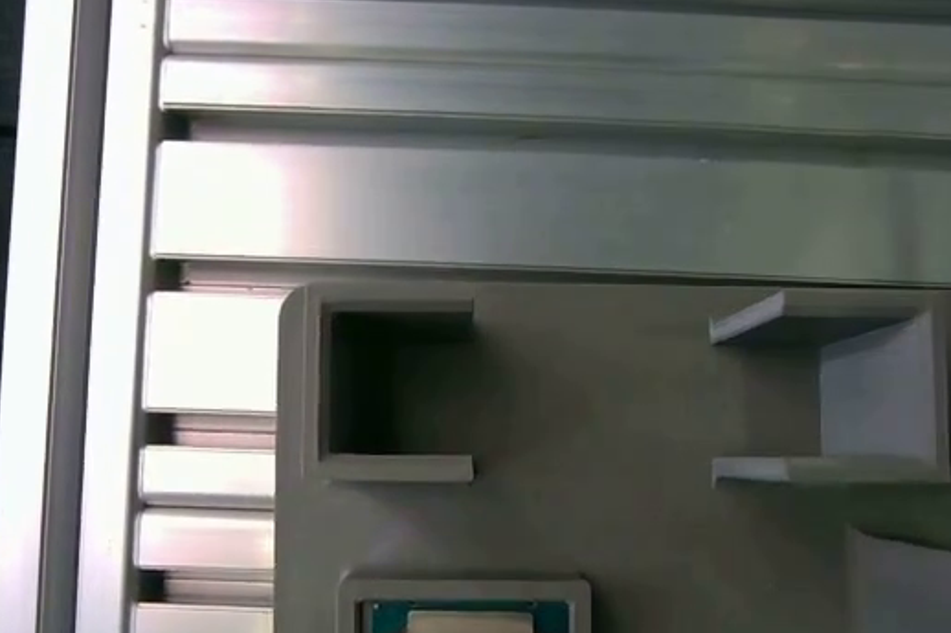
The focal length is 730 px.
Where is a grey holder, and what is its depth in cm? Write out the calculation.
Pixel: (880, 347)
Edge pixels: (829, 290), (831, 482)
Size in the image = sqrt((831 - 829)^2 + (482 - 290)^2) = 192 px
True size: about 3.8 cm
Depth = focal length * true size / size in the image = 730 * 3.8 / 192 = 14.4 cm
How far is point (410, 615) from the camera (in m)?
0.16
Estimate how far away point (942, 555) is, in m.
0.15
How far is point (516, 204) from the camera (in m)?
0.19
